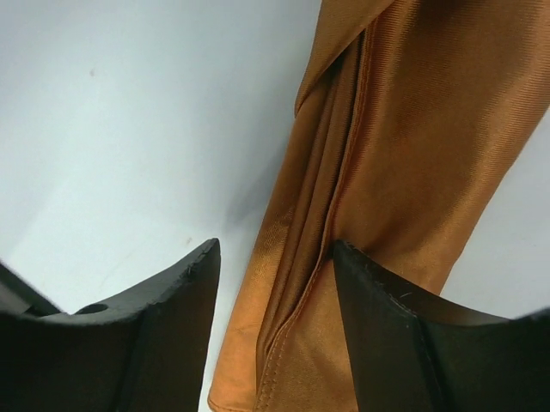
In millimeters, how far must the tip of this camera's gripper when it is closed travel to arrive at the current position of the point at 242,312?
45

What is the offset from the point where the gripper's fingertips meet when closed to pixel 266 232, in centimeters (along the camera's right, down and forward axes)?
(-0.3, -0.4, 0.2)

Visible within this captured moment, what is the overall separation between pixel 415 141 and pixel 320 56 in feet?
0.165

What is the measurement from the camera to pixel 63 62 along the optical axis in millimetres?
151

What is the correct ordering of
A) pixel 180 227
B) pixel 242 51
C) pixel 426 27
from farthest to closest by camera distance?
pixel 180 227
pixel 242 51
pixel 426 27

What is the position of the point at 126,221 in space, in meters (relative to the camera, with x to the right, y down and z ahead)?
(-0.079, 0.010, 0.176)

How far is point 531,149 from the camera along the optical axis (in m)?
0.135

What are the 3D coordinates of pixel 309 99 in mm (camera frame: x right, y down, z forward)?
(13, -40, 131)

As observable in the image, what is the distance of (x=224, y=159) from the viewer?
157 millimetres

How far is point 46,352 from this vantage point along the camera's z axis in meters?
0.045

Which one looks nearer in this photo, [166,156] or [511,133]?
[511,133]

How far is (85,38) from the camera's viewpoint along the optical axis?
0.147 metres

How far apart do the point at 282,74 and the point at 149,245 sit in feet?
0.362

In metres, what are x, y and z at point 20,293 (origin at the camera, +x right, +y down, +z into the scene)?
(-0.159, 0.057, 0.206)

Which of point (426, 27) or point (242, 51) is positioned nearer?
point (426, 27)

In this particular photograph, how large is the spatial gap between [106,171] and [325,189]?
0.360 feet

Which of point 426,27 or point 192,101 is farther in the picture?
point 192,101

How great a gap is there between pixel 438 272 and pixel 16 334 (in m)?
0.147

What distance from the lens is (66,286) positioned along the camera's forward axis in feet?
0.644

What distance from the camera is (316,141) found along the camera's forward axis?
0.135 metres

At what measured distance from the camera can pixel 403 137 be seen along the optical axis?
13.5cm

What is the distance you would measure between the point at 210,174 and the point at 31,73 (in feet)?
0.311

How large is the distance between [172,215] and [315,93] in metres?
0.093

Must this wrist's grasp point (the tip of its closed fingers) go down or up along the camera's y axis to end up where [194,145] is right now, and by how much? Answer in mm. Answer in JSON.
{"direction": "up", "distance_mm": 43}

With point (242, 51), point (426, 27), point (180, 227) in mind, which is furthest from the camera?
point (180, 227)

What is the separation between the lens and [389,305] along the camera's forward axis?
3.03 inches

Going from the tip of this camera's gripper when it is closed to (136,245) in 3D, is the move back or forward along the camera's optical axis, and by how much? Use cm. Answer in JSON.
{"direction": "forward", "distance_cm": 3.1}
